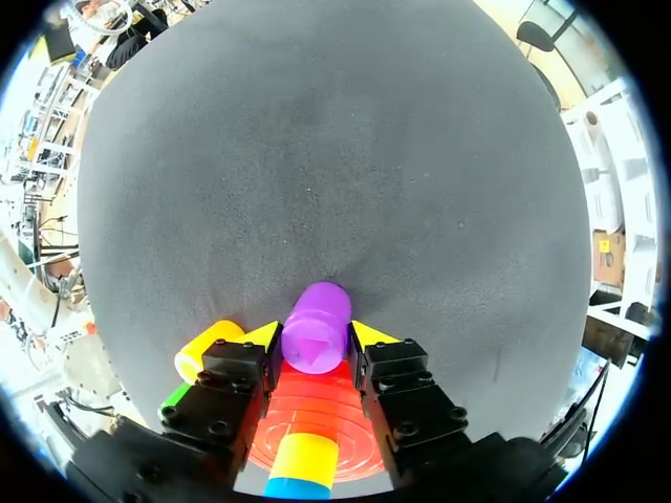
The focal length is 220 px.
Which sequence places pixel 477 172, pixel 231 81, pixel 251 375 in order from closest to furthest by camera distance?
pixel 251 375
pixel 477 172
pixel 231 81

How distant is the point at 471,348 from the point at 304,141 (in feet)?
0.622

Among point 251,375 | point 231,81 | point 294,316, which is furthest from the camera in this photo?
point 231,81

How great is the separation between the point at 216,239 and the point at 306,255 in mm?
67

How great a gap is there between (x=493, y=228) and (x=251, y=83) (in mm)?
214

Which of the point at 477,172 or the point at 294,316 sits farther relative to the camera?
the point at 477,172

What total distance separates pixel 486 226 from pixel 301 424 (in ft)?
0.607

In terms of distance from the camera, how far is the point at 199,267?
0.488 ft

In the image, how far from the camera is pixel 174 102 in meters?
0.149

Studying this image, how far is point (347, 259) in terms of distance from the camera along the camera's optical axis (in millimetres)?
134

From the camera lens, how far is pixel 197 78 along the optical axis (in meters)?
0.145

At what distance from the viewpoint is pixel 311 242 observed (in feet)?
0.448

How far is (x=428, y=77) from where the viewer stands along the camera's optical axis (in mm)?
119

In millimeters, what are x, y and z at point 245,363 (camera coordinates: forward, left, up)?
(64, 26, -40)

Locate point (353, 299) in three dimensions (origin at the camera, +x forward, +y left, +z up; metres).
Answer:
(0.135, -0.019, -0.034)

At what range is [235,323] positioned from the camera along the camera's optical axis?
0.146 metres

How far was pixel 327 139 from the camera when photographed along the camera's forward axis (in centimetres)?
13.3

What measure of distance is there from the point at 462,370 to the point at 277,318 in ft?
0.483

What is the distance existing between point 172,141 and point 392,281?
213mm

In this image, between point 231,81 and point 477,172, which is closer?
point 477,172

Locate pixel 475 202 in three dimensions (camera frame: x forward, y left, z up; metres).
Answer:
(0.121, -0.102, 0.028)

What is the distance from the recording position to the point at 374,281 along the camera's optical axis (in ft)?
0.434
